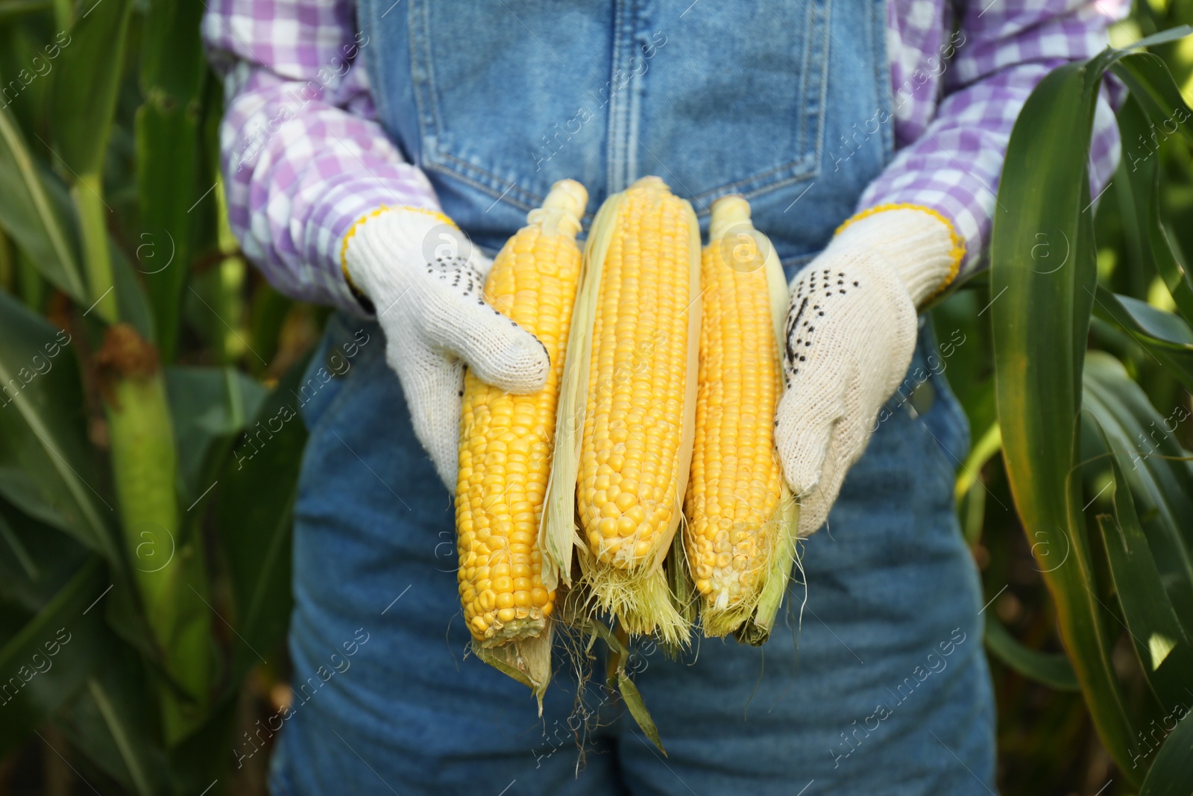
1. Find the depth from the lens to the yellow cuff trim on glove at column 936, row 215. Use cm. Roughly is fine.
51
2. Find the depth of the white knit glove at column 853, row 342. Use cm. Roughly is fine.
48
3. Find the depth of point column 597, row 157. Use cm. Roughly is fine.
54
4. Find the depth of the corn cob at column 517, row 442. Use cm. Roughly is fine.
46
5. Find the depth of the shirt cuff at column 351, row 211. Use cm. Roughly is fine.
52
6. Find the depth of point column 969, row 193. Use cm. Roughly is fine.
52
